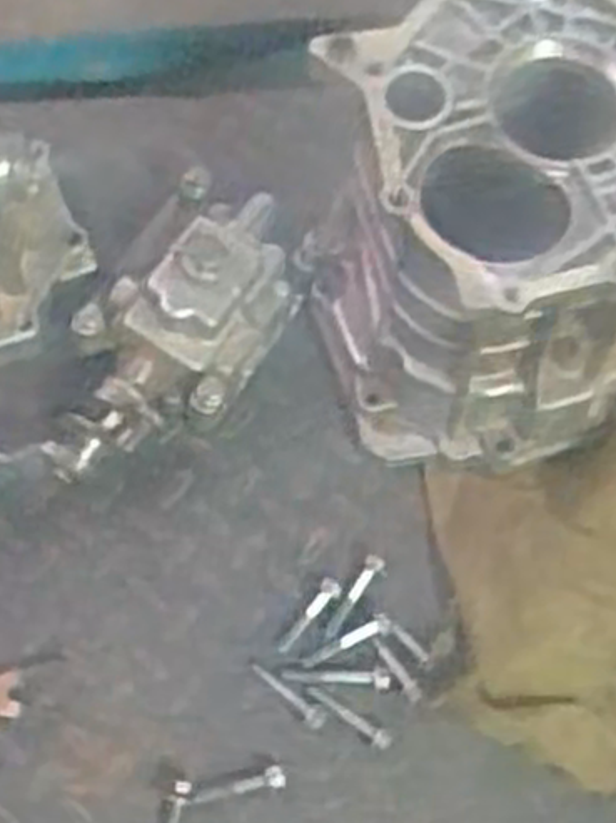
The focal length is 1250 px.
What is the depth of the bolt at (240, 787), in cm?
65.8
